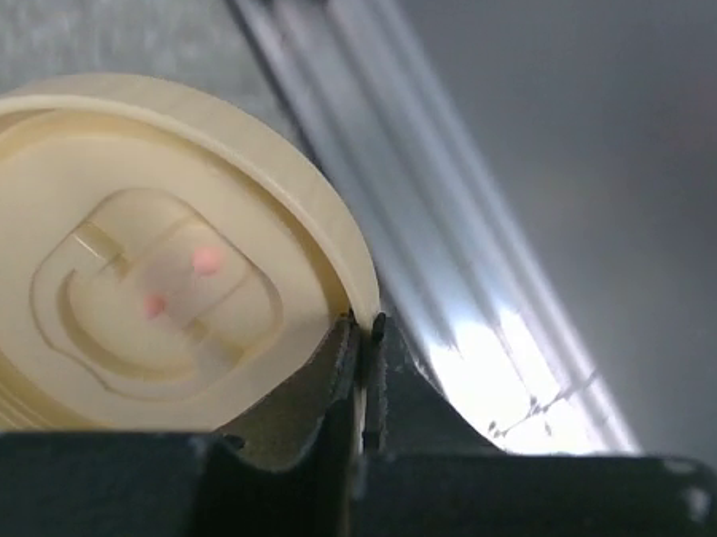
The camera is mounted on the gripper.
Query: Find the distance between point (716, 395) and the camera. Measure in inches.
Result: 15.0 inches
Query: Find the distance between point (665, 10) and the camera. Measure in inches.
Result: 16.3 inches
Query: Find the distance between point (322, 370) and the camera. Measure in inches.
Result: 4.2 inches
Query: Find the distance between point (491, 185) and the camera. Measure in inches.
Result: 15.1 inches
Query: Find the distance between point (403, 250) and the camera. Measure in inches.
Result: 14.6 inches
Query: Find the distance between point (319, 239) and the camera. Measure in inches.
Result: 5.1 inches
